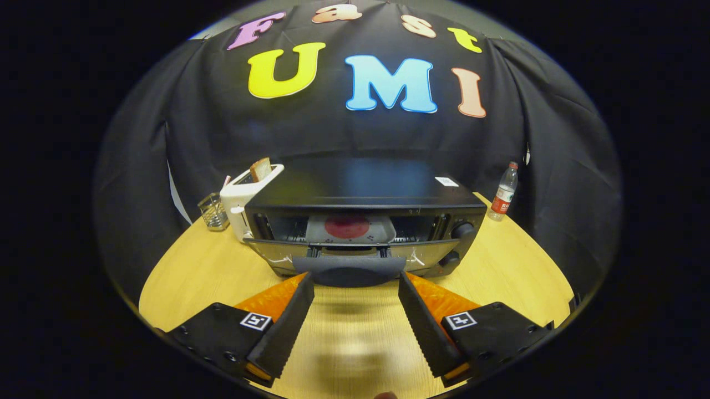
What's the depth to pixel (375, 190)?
234 mm
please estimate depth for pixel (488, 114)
621 mm
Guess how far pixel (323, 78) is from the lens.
521 mm
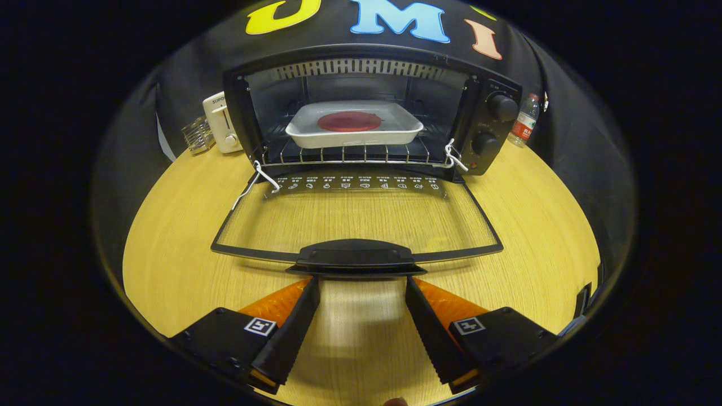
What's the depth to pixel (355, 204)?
205 mm
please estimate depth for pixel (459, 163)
166 mm
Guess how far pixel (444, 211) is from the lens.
206 mm
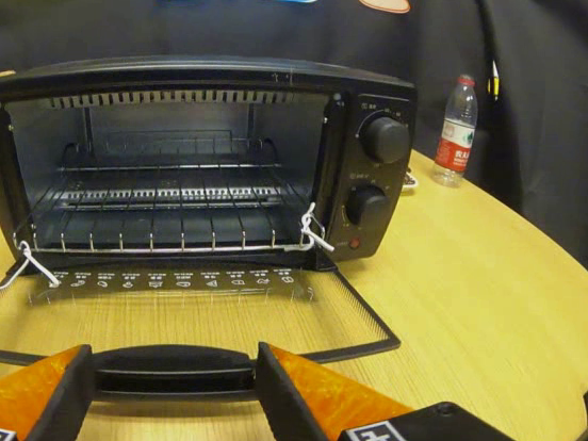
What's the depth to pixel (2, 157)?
177 mm
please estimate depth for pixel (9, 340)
170 mm
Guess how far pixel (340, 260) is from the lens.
321 mm
